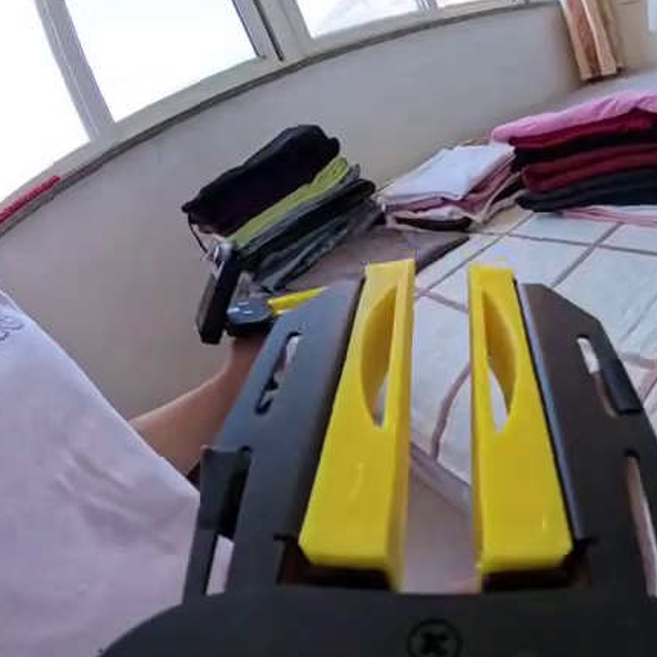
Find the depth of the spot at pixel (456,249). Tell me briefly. It's roughly 29.8 inches from the lens.
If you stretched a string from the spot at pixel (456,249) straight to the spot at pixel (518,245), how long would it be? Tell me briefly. Around 5.1 inches, point to point.
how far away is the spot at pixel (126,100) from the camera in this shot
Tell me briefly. The depth is 53.6 inches.
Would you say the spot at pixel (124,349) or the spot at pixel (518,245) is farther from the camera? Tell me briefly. The spot at pixel (124,349) lies farther out.
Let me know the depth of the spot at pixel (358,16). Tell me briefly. I'd say 61.7 inches.
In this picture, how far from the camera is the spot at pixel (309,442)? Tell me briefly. That's 3.0 inches.
